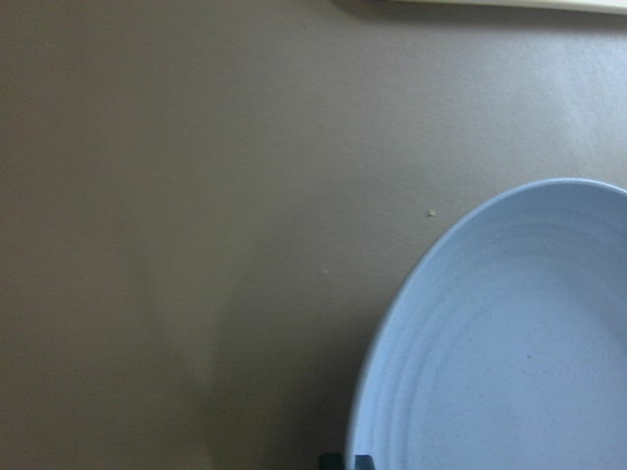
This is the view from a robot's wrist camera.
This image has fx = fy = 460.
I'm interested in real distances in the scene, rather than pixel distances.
| point (388, 258) distance from point (408, 66) | 11.3 centimetres |
| distance between point (408, 79) and point (69, 182) | 18.3 centimetres |
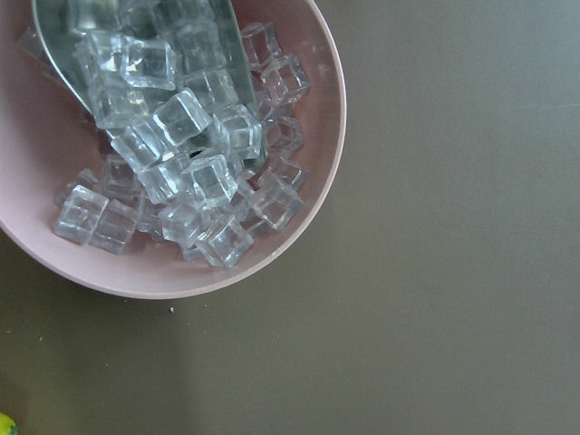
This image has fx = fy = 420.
| point (355, 345) distance from point (553, 130) | 23.8 centimetres |
| distance between point (555, 238) and point (404, 184) | 13.8 centimetres |
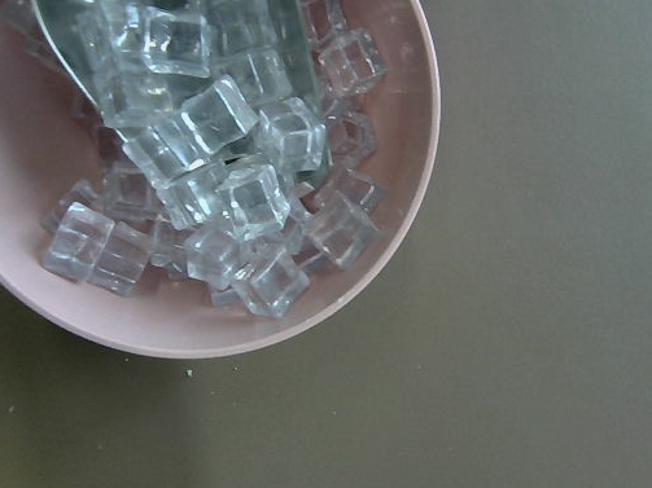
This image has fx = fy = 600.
| point (143, 272) distance from point (560, 12) | 27.1 centimetres |
| distance between point (78, 104) and point (458, 198) | 21.0 centimetres |
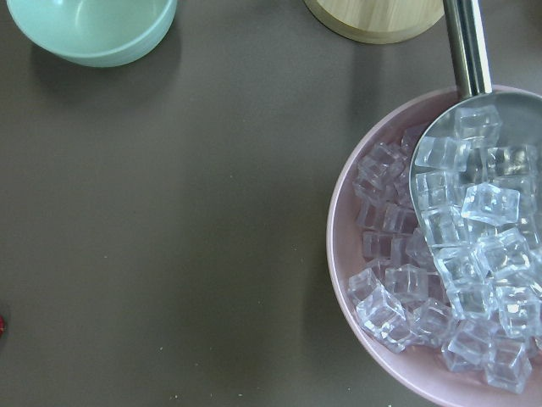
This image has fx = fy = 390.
| point (356, 359) distance from point (150, 231) | 20.4 centimetres |
| distance between point (63, 23) and point (168, 384) | 32.3 centimetres |
